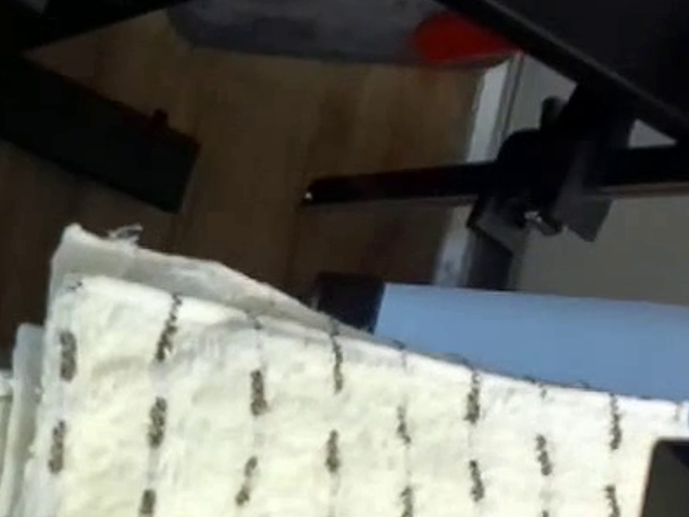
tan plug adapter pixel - Not visible
